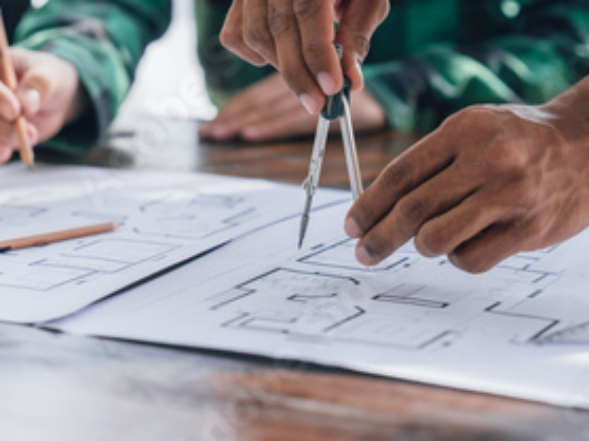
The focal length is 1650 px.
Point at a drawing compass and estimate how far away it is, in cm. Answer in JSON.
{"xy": [319, 148], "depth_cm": 110.0}
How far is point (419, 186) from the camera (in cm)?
100.2
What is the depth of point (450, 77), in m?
1.640
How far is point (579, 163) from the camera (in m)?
1.001
